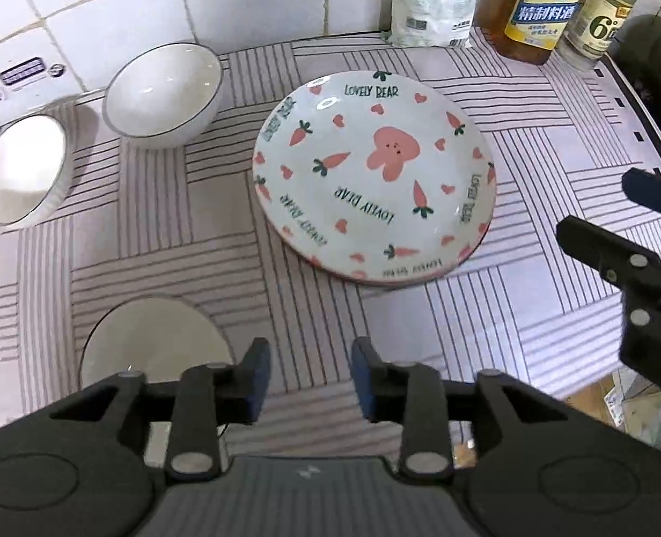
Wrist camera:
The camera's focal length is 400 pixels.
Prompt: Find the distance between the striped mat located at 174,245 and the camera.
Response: 32.5 cm.

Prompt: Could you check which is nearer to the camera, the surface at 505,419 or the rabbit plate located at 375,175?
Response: The surface at 505,419.

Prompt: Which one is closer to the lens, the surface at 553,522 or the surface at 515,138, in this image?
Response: The surface at 553,522.

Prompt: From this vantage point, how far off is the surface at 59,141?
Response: 30.6 cm.

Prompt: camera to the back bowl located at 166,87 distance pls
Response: 34.8 cm.

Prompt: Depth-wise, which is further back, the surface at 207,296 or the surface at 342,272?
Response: The surface at 207,296.

